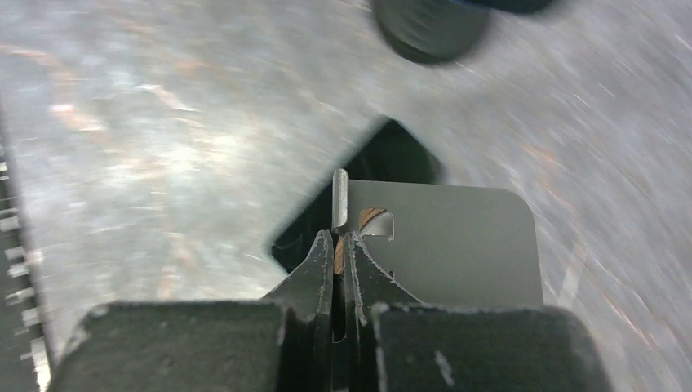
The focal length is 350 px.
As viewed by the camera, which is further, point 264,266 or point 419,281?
point 264,266

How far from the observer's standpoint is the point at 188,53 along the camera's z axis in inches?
10.77

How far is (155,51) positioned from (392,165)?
0.670ft

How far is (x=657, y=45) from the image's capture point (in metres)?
0.326

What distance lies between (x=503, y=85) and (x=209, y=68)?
245 millimetres

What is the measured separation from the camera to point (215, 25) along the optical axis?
0.913 feet

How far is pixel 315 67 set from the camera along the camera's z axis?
0.933 ft

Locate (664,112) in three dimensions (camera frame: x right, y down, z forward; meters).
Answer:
(0.292, -0.077, 0.319)

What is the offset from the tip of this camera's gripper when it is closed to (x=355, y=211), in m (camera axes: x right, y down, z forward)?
(0.006, -0.011, 0.006)

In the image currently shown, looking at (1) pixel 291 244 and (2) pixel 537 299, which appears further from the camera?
(1) pixel 291 244

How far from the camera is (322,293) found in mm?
82

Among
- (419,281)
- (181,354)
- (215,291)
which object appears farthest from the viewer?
(215,291)

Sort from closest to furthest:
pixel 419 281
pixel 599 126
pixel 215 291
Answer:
pixel 419 281
pixel 215 291
pixel 599 126

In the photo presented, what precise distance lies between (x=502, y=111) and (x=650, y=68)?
0.512 feet

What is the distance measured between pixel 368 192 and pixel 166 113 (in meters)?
0.192

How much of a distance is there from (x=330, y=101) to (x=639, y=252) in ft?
0.965

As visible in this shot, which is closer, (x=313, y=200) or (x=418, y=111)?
(x=313, y=200)

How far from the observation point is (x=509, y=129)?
299mm

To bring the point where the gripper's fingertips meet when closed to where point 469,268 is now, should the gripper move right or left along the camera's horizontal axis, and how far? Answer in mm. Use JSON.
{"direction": "right", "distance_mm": 58}

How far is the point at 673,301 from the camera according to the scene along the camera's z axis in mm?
301

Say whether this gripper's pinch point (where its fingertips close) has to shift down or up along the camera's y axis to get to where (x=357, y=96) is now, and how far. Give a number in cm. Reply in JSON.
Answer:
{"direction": "up", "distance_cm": 9.8}

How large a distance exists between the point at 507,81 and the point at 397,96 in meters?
0.101

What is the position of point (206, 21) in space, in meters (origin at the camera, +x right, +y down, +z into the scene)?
(-0.109, -0.139, 0.278)

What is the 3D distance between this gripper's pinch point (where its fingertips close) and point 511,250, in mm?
82

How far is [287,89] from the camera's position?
0.918 ft

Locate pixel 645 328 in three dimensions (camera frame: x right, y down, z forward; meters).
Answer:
(0.255, 0.111, 0.296)

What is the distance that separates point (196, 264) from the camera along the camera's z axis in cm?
25.9
